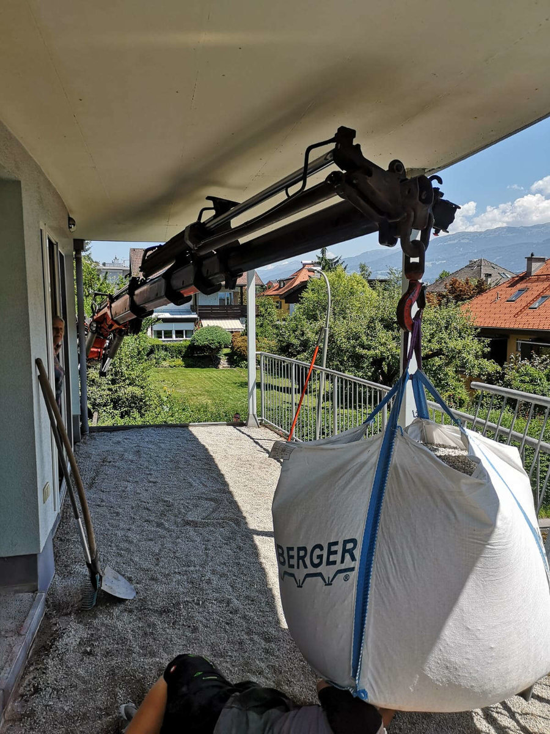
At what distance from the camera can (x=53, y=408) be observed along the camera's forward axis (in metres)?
2.65

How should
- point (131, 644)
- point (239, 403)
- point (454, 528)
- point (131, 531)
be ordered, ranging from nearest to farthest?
point (454, 528) < point (131, 644) < point (131, 531) < point (239, 403)

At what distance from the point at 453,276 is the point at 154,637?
1963 inches

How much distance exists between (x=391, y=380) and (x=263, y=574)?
18259 millimetres

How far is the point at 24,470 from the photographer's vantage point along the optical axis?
2.55 m

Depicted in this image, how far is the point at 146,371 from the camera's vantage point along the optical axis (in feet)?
36.7

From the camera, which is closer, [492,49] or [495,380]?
[492,49]

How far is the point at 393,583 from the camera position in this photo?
1.22 m

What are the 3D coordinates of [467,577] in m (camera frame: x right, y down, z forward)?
(0.46, 0.50, 1.21)

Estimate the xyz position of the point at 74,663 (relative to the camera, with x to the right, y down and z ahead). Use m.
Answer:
(-0.82, 1.22, 2.07)

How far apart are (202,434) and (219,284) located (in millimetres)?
3464

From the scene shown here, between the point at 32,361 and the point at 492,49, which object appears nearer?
the point at 492,49

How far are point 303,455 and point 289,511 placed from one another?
162 millimetres

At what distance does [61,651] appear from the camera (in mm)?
2139

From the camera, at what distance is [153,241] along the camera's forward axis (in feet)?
22.4

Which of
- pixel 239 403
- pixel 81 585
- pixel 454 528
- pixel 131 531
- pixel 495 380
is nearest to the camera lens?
pixel 454 528

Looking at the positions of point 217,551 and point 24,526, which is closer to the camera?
point 24,526

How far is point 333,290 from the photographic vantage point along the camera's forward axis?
26.6 metres

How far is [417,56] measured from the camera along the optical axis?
160 cm

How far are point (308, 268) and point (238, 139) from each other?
539 cm

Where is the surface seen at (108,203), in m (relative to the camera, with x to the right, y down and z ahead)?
(-1.41, -1.38, 4.28)

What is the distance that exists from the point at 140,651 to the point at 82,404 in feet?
14.7

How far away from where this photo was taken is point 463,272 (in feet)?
175
